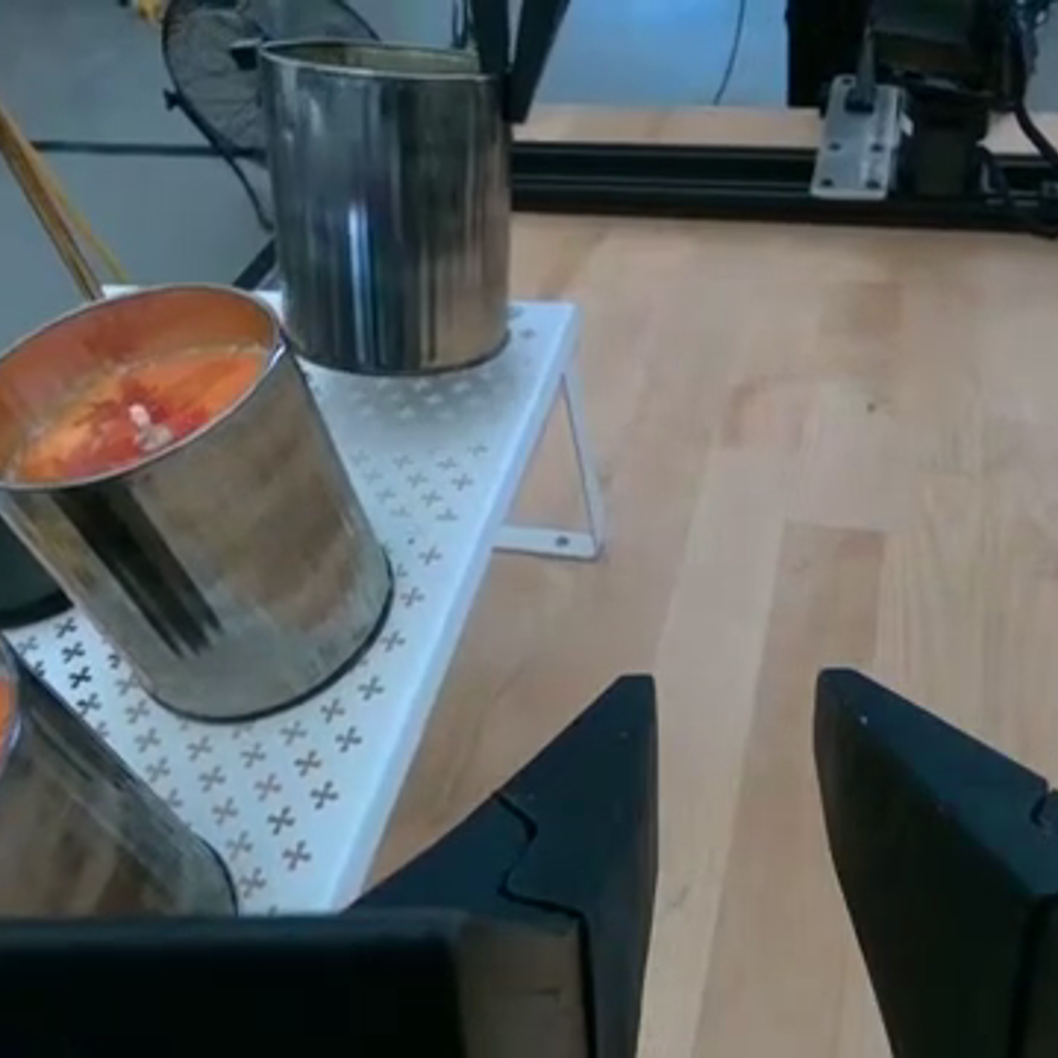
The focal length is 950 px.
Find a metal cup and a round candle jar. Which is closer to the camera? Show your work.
Metal cup: pixel (386, 130), depth ≈ 26.0 cm
Round candle jar: pixel (166, 386), depth ≈ 23.2 cm
Depths: 23.2 < 26.0
Closer: round candle jar
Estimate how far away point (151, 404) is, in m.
0.228
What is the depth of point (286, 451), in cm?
22.0
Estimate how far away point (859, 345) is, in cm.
56.7
